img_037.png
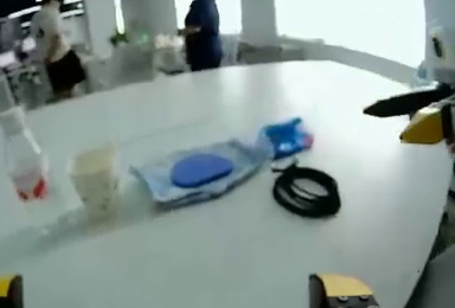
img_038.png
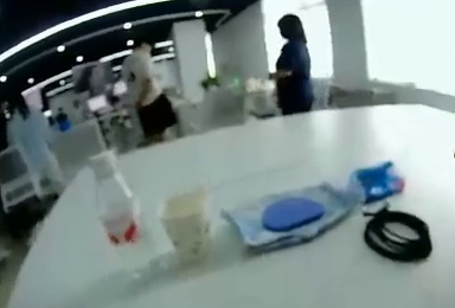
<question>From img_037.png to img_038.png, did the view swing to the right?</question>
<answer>No.</answer>
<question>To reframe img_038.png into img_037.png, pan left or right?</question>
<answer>Right.</answer>
